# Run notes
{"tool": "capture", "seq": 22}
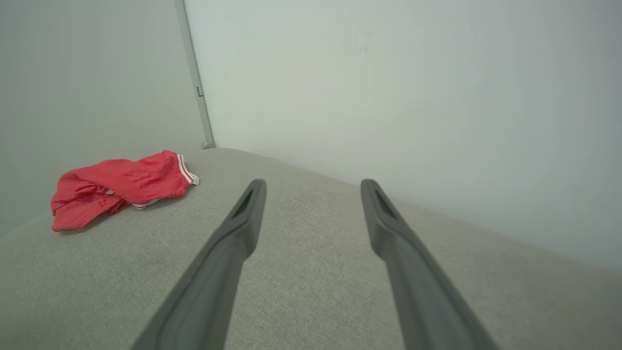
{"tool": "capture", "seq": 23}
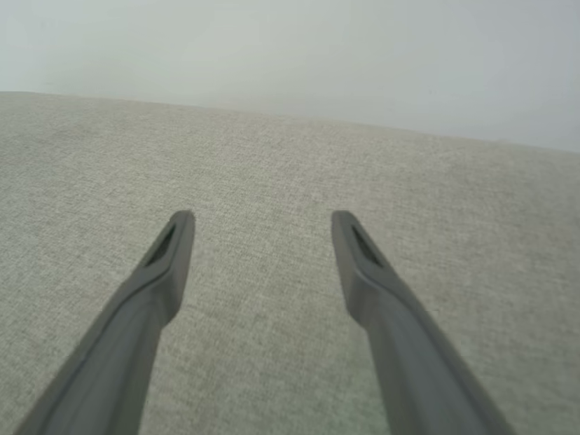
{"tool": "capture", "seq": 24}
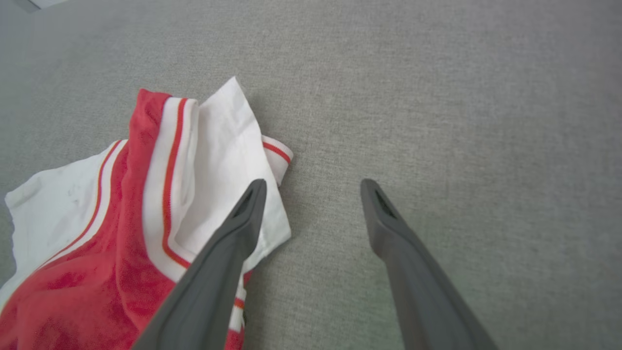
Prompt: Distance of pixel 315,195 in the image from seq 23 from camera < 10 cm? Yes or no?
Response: no

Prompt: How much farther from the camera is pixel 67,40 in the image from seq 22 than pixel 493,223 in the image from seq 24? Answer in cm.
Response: 45.7 cm

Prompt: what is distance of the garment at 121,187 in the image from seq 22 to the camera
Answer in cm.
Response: about 38.2 cm

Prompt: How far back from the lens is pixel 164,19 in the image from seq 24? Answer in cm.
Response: about 26.0 cm

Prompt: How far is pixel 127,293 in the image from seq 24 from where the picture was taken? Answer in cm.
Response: about 11.4 cm

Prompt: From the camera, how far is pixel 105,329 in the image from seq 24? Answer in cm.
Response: about 11.7 cm

